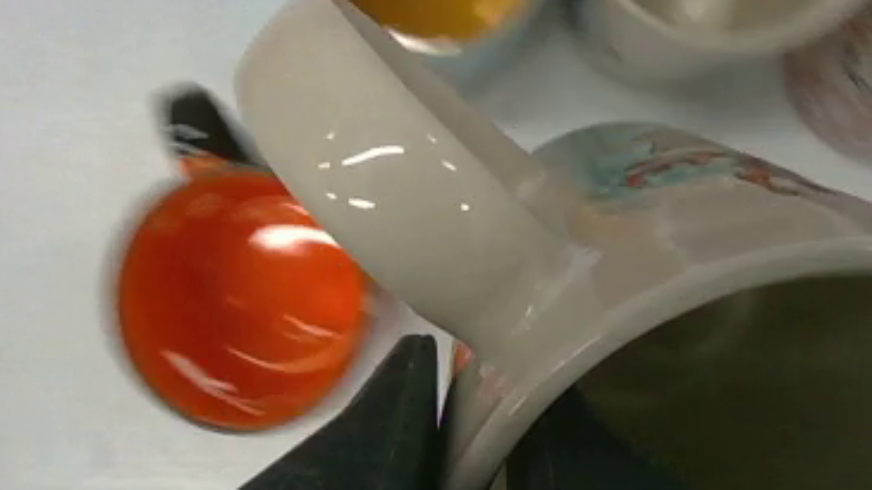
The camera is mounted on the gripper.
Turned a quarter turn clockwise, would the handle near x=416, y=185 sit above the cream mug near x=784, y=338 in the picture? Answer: Yes
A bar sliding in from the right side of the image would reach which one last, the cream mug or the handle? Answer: The handle
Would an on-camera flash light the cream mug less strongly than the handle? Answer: Yes
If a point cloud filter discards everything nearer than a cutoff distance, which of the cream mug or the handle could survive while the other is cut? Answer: The cream mug
